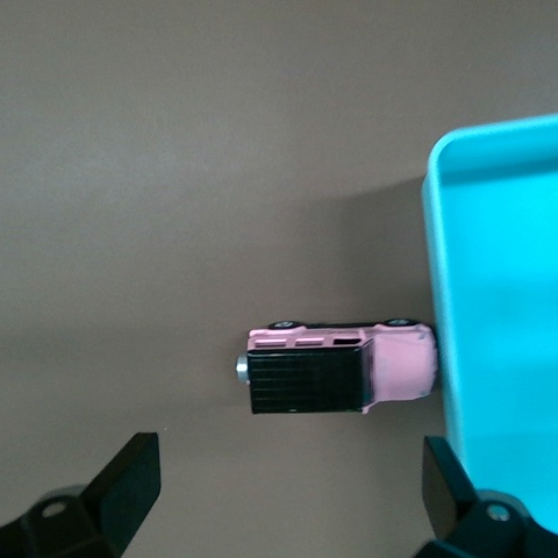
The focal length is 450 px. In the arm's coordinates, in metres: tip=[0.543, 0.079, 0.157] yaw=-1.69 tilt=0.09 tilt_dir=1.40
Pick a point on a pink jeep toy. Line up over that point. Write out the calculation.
Pink jeep toy: pixel (297, 366)
Spot straight below the gripper: (320, 360)
Offset right in the image ≈ -0.014 m
Offset up in the image ≈ -0.004 m
Image right, in the arm's axes = (cos(yaw), sin(yaw)) = (cos(-1.69), sin(-1.69)) = (-0.119, -0.993)
Image up, in the arm's axes = (-sin(yaw), cos(yaw)) = (0.993, -0.119)
Move = offset right × image right + offset up × image up = -0.014 × (-0.119, -0.993) + (-0.004) × (0.993, -0.119) = (-0.002, 0.014) m
Target = tip + move = (0.543, 0.079) + (-0.002, 0.014) = (0.541, 0.093) m
Length of the move = √((-0.002)² + 0.014²) = 0.014 m
Lined up before moving (within 0.02 m)? 0.014 < 0.02, so yes
